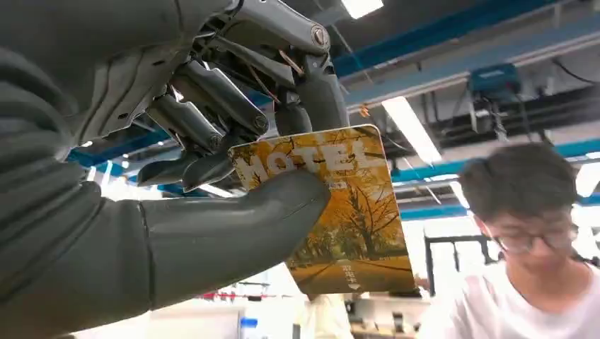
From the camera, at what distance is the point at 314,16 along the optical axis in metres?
2.070

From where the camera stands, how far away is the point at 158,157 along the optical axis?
3621 mm

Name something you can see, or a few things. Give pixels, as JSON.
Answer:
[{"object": "yellow card", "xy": [332, 211]}]

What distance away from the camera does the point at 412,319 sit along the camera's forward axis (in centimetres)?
205.8

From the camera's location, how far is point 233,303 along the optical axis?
0.550 metres

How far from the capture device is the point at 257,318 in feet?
1.705
